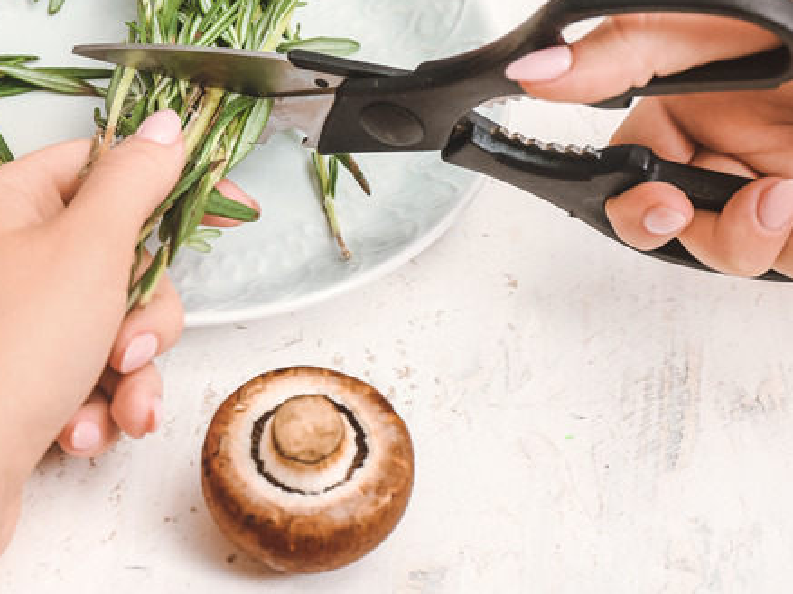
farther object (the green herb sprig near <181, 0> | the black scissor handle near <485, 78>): green herb sprig
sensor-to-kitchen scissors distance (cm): 42
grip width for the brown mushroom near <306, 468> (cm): 5
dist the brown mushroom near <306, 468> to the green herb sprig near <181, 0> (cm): 17
